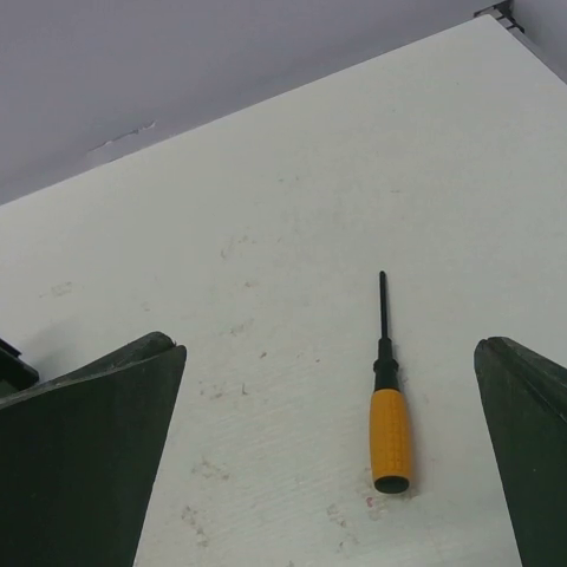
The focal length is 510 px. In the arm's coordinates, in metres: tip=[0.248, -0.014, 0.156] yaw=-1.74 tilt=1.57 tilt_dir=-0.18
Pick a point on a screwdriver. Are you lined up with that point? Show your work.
Screwdriver: at (386, 419)
Where the gripper would land, going straight down: (423, 507)
Gap right in the image ≈ -0.011 m
Gap up in the image ≈ 0.043 m
Image right, in the arm's axes = (cos(yaw), sin(yaw)) = (cos(-1.74), sin(-1.74)) = (-0.168, -0.986)
Image up, in the arm's axes = (-sin(yaw), cos(yaw)) = (0.986, -0.168)
Move = gap right * image right + gap up * image up = -0.011 * (-0.168, -0.986) + 0.043 * (0.986, -0.168) = (0.044, 0.004) m
Target = tip + move = (0.248, -0.014) + (0.044, 0.004) = (0.292, -0.010) m
Length of the move = sqrt(0.044^2 + 0.004^2) = 0.044 m
Lined up (within 0.02 m)? 0.044 >= 0.02, so no
